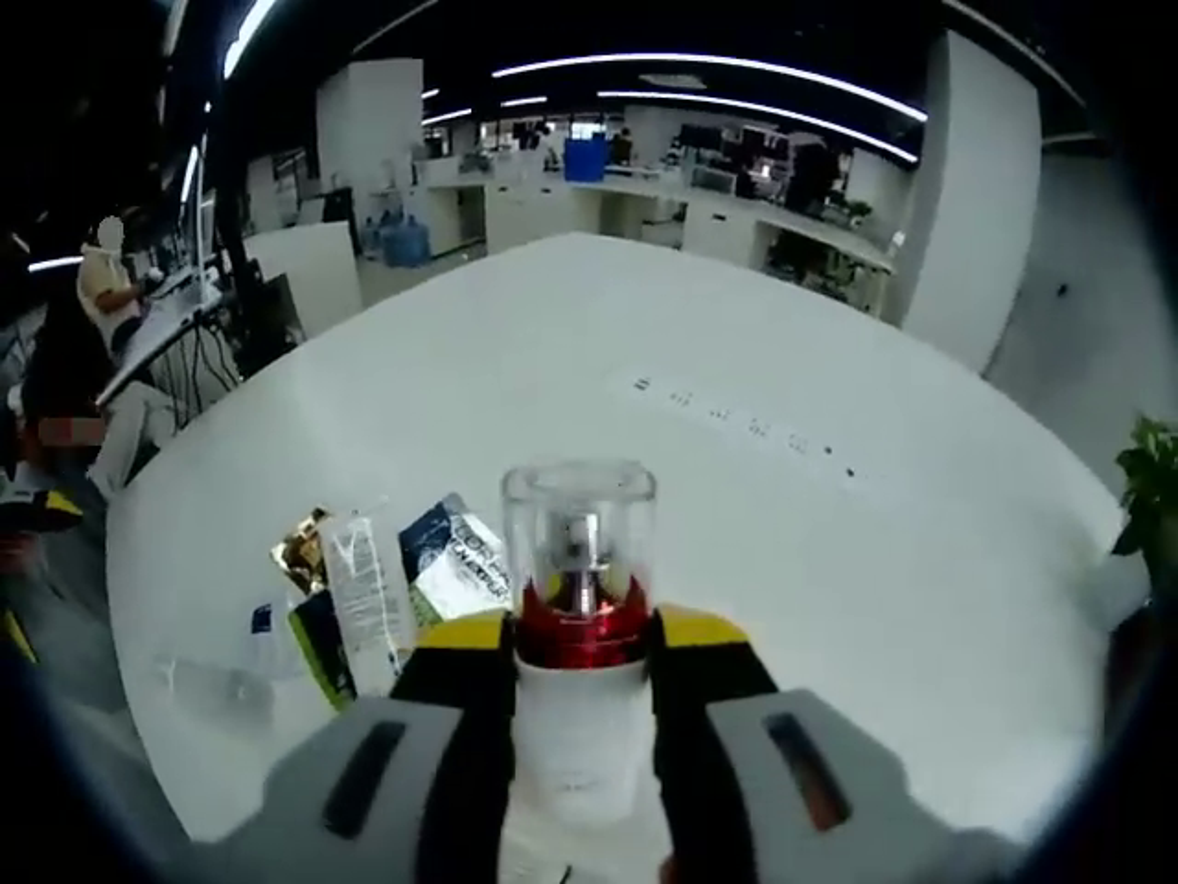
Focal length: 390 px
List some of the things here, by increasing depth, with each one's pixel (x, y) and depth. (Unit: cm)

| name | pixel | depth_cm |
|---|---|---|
| clear plastic packet | [378, 628] | 16.4 |
| green black packet | [313, 623] | 18.3 |
| gold foil packet | [299, 555] | 22.0 |
| white power strip | [797, 448] | 32.4 |
| computer monitor | [704, 177] | 264.8 |
| blue water jug | [389, 236] | 285.2 |
| blue water jug | [416, 245] | 289.6 |
| computer monitor | [753, 139] | 318.8 |
| computer monitor | [696, 137] | 388.3 |

